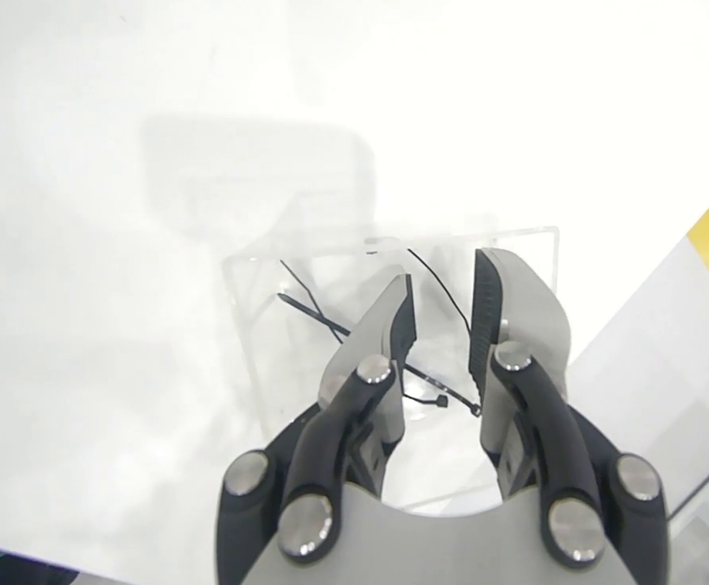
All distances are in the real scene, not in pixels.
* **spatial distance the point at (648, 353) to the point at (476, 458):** 109.1 centimeters
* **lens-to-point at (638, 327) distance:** 86.6 centimeters
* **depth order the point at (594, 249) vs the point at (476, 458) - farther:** The point at (476, 458)
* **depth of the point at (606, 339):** 87.7 centimeters
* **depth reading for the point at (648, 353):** 89.0 centimeters
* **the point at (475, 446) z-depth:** 17.2 centimeters
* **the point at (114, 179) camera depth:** 13.5 centimeters
